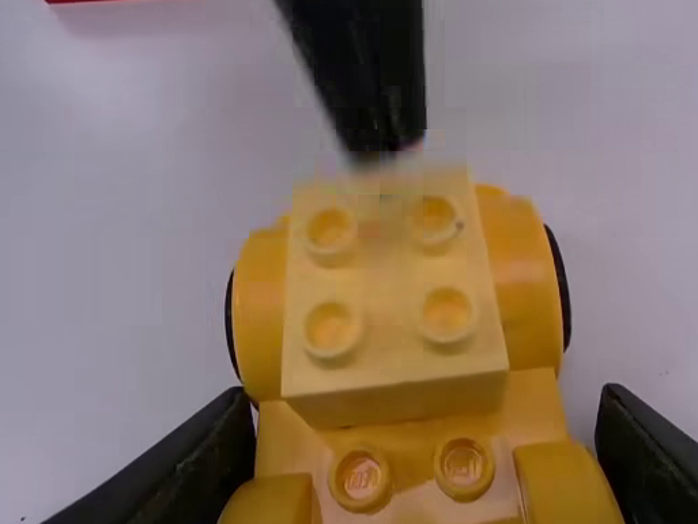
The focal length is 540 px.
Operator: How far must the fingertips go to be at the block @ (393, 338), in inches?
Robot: The gap is 1.0 in.
